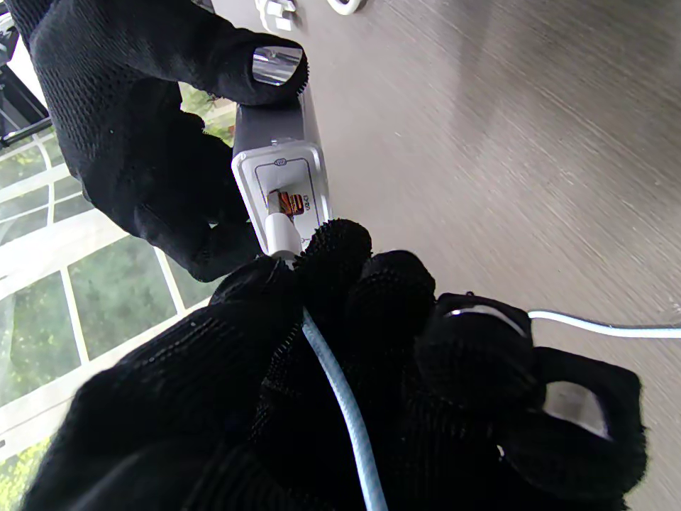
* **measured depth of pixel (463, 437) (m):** 0.07
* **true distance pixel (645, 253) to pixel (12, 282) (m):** 0.81
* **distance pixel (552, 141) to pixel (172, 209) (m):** 0.16
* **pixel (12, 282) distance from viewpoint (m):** 0.62
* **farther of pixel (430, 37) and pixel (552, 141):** pixel (430, 37)
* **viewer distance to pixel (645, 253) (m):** 0.15
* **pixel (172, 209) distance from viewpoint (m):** 0.16
